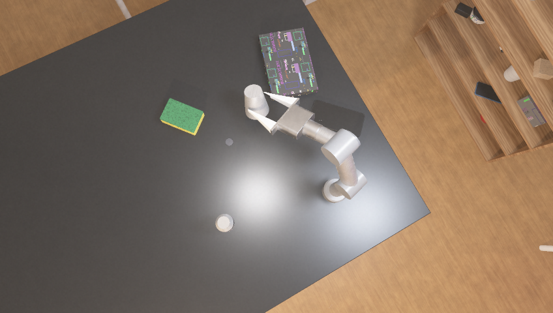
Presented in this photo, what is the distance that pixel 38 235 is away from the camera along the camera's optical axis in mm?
1029

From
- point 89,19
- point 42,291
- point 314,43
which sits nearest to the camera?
point 42,291

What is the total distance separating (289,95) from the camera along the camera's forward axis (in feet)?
3.708

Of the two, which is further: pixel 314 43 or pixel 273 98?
pixel 314 43

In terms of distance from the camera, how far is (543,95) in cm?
155.9

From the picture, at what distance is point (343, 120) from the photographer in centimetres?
113.8

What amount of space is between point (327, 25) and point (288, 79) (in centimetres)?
109.9

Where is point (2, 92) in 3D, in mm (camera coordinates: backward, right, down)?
(-1090, -760, -178)

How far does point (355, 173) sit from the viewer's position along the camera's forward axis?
2.836ft

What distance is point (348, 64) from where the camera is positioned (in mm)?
2056

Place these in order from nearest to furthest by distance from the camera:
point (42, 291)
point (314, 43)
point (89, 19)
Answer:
point (42, 291)
point (314, 43)
point (89, 19)

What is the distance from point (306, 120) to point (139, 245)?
54.9cm

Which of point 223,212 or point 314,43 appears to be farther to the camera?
point 314,43

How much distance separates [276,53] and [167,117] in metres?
0.359

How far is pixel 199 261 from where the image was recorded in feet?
3.433

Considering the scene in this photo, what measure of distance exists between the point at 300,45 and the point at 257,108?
256 mm

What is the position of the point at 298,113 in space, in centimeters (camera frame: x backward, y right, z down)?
(-99.7, 5.7, -11.0)

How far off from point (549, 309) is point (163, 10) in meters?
2.158

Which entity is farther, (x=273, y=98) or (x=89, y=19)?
(x=89, y=19)

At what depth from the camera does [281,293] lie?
104.7 cm

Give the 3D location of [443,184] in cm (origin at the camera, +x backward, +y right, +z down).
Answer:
(-197.6, 83.8, 14.3)

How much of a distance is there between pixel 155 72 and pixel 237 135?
300mm

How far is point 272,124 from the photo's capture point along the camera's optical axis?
3.249 ft
